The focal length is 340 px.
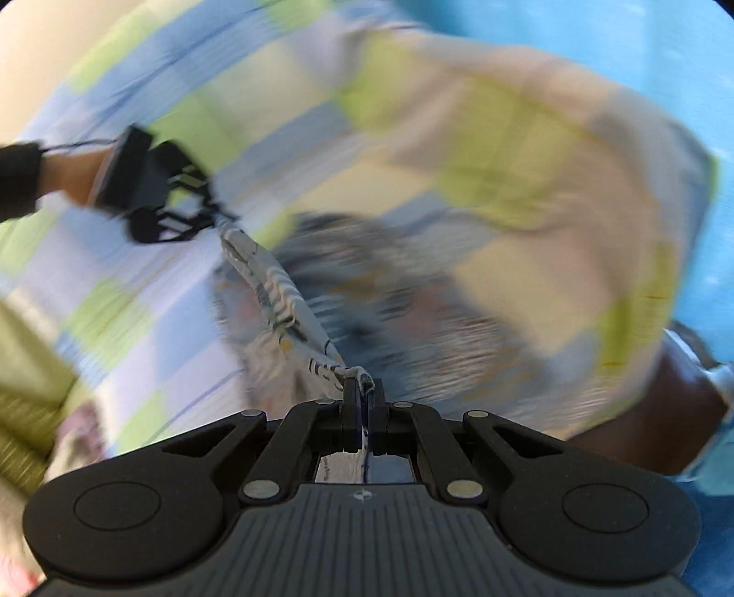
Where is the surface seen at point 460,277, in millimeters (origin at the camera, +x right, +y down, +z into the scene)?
(105, -43, 368)

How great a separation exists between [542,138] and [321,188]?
0.352 metres

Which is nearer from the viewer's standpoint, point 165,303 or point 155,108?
point 155,108

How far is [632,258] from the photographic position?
249 mm

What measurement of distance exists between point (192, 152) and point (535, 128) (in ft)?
1.671

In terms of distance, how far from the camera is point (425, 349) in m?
0.335

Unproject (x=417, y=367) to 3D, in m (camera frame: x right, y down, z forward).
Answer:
(0.050, 0.050, 0.331)

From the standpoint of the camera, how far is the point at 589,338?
0.305 m

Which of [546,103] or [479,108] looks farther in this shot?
[479,108]

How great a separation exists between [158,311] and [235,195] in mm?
258

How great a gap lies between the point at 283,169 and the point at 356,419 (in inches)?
21.78

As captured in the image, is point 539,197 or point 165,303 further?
point 165,303

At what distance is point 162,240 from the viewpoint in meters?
0.327

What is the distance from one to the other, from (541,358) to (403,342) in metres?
0.143

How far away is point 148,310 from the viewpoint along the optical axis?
1.833ft

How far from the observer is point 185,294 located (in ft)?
1.801

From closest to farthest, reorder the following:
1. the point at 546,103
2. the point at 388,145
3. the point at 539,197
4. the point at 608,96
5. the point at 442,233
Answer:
the point at 608,96, the point at 546,103, the point at 539,197, the point at 442,233, the point at 388,145

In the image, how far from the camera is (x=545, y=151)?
0.942 ft

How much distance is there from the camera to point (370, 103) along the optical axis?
1.629ft

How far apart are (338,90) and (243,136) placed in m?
0.180

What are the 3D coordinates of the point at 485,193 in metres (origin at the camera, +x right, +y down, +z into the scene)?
(0.147, -0.151, 0.384)

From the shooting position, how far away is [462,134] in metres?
0.371

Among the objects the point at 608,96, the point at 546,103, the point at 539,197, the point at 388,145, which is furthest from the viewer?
the point at 388,145
